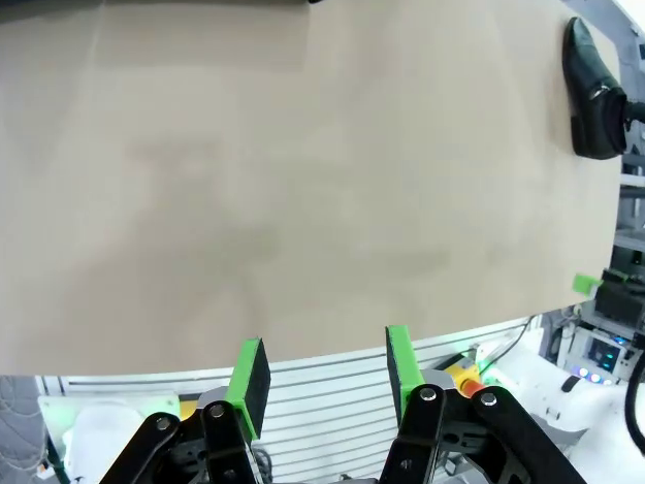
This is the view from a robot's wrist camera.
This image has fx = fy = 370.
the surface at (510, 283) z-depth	0.544 metres
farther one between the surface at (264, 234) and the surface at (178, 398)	the surface at (178, 398)
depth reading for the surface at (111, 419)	0.445 metres
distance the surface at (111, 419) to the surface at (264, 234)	0.368 metres
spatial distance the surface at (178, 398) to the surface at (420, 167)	0.477 metres
